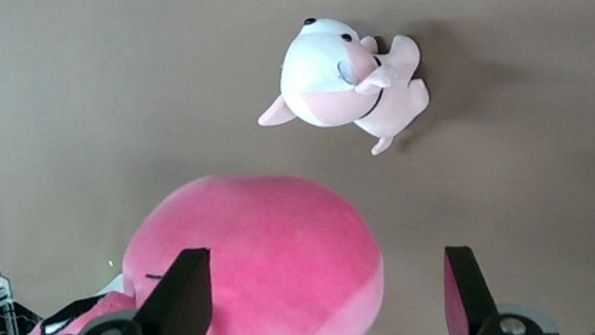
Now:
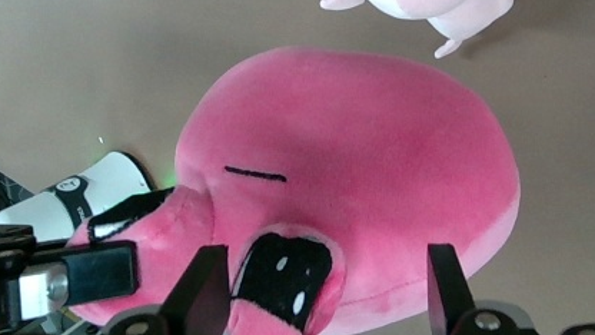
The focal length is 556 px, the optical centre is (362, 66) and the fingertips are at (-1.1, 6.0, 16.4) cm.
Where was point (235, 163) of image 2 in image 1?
[151, 271]
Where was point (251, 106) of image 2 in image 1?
[166, 227]
